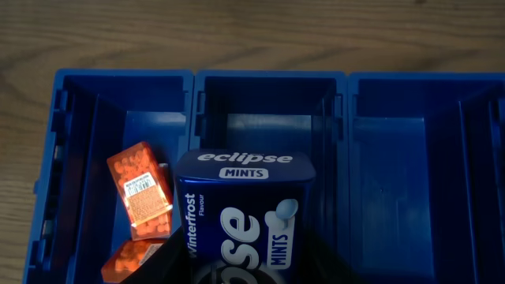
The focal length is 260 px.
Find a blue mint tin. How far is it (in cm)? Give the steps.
Pixel: (245, 197)
Edge pixels: (183, 216), (304, 216)
Size in pixels = 304 - 183 = 121 px
True size ≈ 3.1 cm
Distance from the camera = focal length * true size / size in pixels = 260 * 3.1 / 121 = 6.7 cm
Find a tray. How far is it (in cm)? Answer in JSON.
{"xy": [268, 77], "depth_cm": 17.1}
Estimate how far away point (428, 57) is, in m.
0.247
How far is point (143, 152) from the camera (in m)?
0.219
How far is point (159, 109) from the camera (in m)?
0.243
